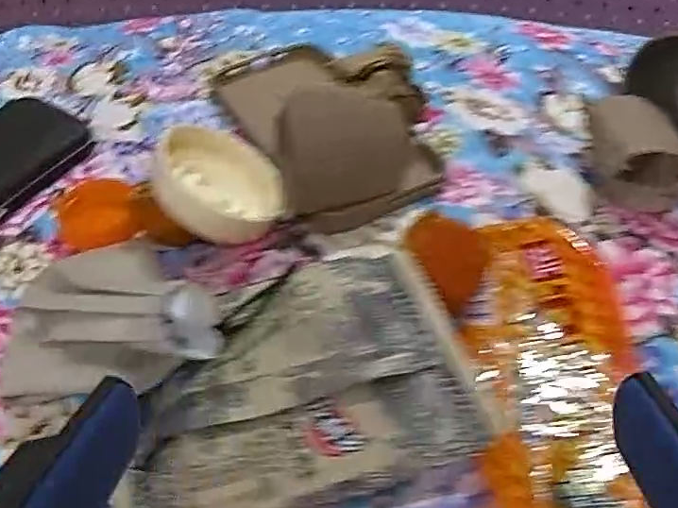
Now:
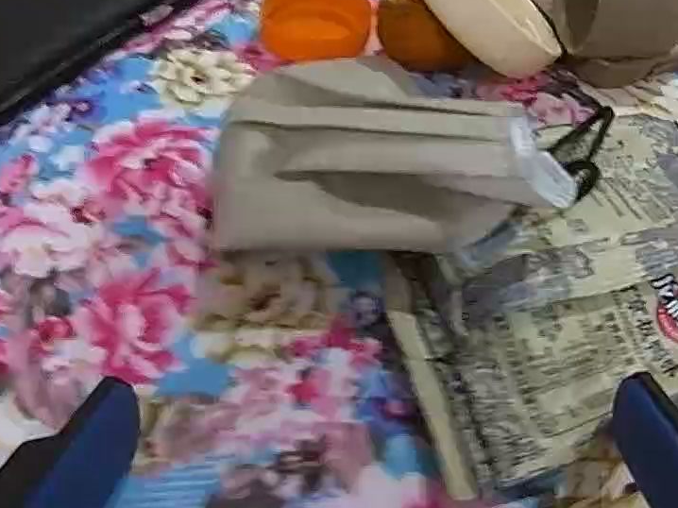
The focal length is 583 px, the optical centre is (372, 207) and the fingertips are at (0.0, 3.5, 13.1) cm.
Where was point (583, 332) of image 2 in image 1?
[238, 447]
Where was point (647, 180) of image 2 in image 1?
[331, 317]
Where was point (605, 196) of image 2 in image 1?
[285, 336]
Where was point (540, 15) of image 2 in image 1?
[268, 184]
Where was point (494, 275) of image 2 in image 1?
[178, 406]
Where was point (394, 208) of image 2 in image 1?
[104, 364]
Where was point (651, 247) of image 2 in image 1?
[305, 377]
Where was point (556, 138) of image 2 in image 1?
[254, 293]
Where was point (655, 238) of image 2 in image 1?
[312, 369]
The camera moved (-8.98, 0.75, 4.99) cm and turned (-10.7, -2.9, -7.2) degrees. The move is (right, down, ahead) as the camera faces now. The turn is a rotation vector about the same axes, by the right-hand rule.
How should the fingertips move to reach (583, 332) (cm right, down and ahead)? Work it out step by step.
Same point in image 1: (238, 447)
Lens distortion: too large to triangulate
Depth by eye ≈ 12.9 cm
Right of the camera ≈ 5.0 cm
Down from the camera ≈ 2.9 cm
Offset = (right, down, depth) - fingertips = (5.0, 2.9, 12.9) - (0.0, 3.5, 13.1) = (5.0, -0.6, -0.2) cm
Would the fingertips close on that exact spot? maybe
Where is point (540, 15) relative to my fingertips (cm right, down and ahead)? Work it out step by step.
Same point in image 1: (268, 184)
Lens distortion: large, but it has little effect on this depth
Corrected for the turn = (268, 184) rotated by (10.7, 2.9, 7.2) degrees = (307, 62)
Disparity in x = 307 - 540 = -233 px
Pixels from centre = 307 - 372 = -65 px
Depth = (focal length × move right - pixels from centre × move ahead) / disparity = (583 × (-8.98) - (-65) × 4.99) / (-233) = (-5235.34 - (-324.35)) / (-233) = -4910.99 / (-233) = 21.1 cm
Right of the camera ≈ 6.5 cm
Down from the camera ≈ -7.5 cm
Offset = (right, down, depth) - fingertips = (6.5, -7.5, 21.1) - (0.0, 3.5, 13.1) = (6.5, -11.0, 8.0) cm
Would the fingertips close on that exact spot? no
